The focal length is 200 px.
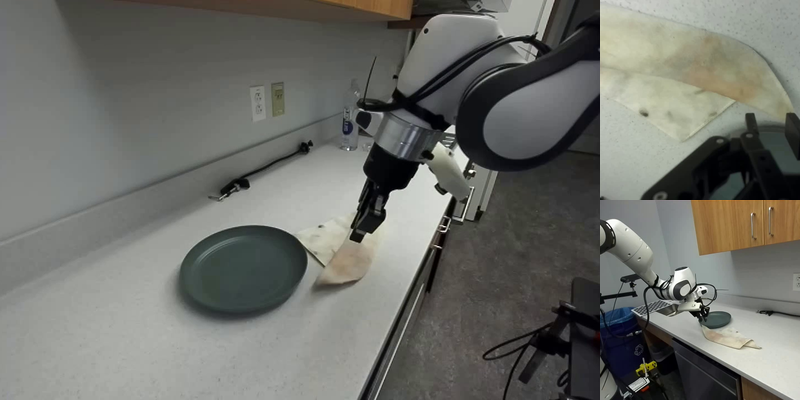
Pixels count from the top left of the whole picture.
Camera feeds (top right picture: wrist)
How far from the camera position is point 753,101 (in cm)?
28.5

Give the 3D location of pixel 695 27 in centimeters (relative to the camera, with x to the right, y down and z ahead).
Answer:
(-0.5, -8.7, 24.6)

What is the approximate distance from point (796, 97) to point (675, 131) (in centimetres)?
20.5

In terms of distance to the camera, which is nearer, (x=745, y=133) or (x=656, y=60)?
(x=745, y=133)

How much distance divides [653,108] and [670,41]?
0.383 ft

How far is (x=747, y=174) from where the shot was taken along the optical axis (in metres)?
0.106

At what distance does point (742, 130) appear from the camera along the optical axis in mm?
327

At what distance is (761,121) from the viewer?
12.22 inches

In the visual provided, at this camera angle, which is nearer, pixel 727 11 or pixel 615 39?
pixel 727 11

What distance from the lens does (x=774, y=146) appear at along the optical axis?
316 mm

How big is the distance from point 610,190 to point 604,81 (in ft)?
0.996

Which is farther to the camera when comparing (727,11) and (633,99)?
(633,99)

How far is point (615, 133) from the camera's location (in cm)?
38.4

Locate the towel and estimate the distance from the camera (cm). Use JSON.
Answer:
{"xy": [703, 59], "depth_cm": 26.8}

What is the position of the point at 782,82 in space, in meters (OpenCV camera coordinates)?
(0.113, -0.024, 0.265)

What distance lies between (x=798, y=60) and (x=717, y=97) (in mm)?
123

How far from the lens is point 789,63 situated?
0.247 m

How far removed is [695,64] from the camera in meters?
0.274
